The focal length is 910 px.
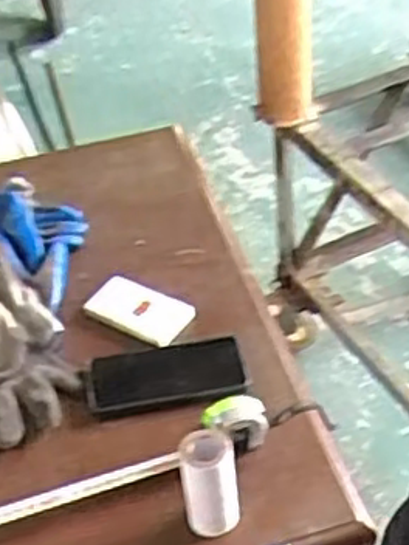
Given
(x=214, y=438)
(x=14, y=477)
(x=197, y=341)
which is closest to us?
(x=214, y=438)

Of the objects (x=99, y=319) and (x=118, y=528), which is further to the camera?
(x=99, y=319)

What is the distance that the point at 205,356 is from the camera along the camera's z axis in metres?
0.932

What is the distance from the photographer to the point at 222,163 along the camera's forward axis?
2536mm

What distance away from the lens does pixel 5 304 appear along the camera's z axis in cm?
98.6

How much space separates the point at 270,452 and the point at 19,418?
0.246 m

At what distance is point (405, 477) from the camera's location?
67.58 inches

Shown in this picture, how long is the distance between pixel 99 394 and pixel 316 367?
105.4cm

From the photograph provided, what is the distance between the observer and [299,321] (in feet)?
6.114

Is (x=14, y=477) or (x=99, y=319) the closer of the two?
(x=14, y=477)

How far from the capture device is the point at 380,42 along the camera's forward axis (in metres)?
2.848

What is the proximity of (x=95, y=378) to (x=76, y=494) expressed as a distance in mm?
133

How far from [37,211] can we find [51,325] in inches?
7.69

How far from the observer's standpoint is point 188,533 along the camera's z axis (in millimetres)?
797

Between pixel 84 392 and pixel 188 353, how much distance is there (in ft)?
0.371

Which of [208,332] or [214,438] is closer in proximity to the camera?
[214,438]

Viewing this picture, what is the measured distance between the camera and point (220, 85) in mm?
2850

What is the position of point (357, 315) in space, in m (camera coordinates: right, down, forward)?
(0.324, 0.091, 1.915)

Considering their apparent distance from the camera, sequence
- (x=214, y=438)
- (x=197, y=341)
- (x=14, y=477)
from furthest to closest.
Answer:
(x=197, y=341) > (x=14, y=477) > (x=214, y=438)

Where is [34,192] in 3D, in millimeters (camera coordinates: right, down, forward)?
(-205, -95, 1134)

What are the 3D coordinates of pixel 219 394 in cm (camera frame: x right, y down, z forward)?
(1.5, 12.1, 89.6)

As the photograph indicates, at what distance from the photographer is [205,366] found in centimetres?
92.1

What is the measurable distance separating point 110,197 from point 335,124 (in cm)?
66.2
